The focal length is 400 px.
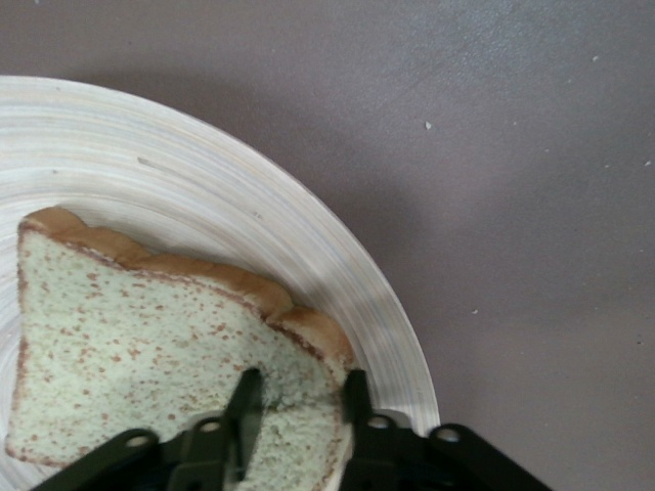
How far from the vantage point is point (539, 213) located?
17.1 centimetres

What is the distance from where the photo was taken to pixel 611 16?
0.153 metres

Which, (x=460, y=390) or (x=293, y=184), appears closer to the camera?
(x=293, y=184)

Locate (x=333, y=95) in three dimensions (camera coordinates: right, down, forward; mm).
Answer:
(1, -62, 163)

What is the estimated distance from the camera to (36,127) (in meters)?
0.132

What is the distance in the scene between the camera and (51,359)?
148 millimetres

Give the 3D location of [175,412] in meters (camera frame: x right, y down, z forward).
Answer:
(-0.060, 0.064, 0.153)

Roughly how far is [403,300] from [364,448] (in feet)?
0.291

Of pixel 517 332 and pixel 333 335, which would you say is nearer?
pixel 333 335

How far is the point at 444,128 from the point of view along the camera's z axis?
0.164 m

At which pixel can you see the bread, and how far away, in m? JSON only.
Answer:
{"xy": [133, 347], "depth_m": 0.146}

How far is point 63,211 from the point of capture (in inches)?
5.80

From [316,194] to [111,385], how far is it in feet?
0.364

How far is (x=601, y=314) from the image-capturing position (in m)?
0.181

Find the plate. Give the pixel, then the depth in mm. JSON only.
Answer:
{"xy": [338, 265], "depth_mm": 137}

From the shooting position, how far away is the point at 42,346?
14.7 centimetres

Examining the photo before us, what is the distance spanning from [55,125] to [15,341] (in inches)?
4.18

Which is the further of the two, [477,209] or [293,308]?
[477,209]

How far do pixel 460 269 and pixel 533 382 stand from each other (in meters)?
0.069
